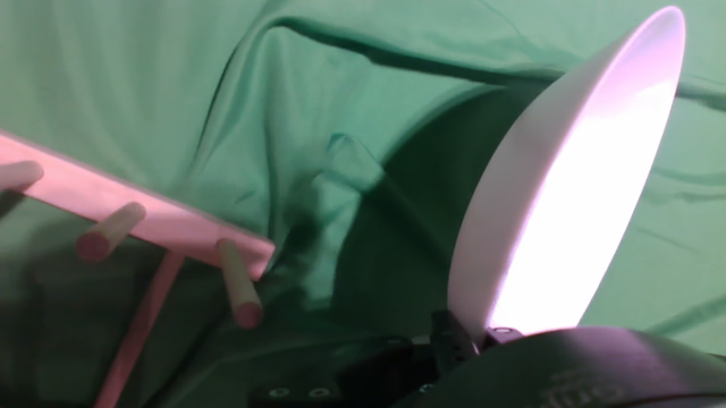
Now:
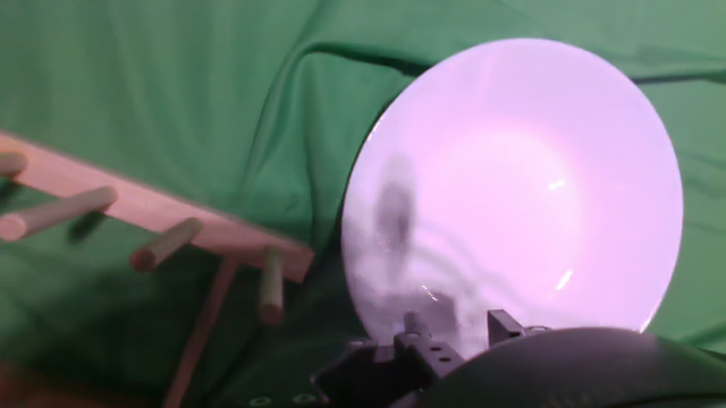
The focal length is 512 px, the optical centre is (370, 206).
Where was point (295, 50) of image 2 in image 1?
[260, 21]
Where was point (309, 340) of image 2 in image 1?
[259, 345]
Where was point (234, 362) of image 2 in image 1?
[172, 370]
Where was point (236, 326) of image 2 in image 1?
[177, 330]
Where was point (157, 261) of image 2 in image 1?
[110, 248]
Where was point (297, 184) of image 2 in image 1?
[255, 172]
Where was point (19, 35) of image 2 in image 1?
out of view
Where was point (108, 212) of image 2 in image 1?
[29, 192]
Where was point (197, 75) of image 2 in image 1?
[146, 41]
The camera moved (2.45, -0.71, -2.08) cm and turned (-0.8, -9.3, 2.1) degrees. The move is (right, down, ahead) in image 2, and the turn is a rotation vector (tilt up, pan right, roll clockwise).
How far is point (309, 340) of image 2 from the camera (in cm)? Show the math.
In image 1: (259, 345)
Lens distortion: small
Without the rotation = (259, 345) rotated by (0.8, 9.3, -2.1) degrees = (349, 337)
Shift in x = 349 − 309 = 40 px
Pixels from centre = 349 − 370 = -21 px
Depth = (focal length × move right − pixels from centre × move ahead) / shift = (512 × 2.45 − (-21) × (-2.08)) / 40 = (1254.4 − 43.68) / 40 = 1210.72 / 40 = 30.3 cm
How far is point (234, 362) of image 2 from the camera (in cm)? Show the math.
In image 1: (172, 370)
Lens distortion: small
Without the rotation = (172, 370) rotated by (0.8, 9.3, -2.1) degrees = (269, 360)
Shift in x = 269 − 234 = 35 px
Pixels from centre = 269 − 370 = -101 px
Depth = (focal length × move right − pixels from centre × move ahead) / shift = (512 × 2.45 − (-101) × (-2.08)) / 35 = (1254.4 − 210.08) / 35 = 1044.32 / 35 = 29.8 cm
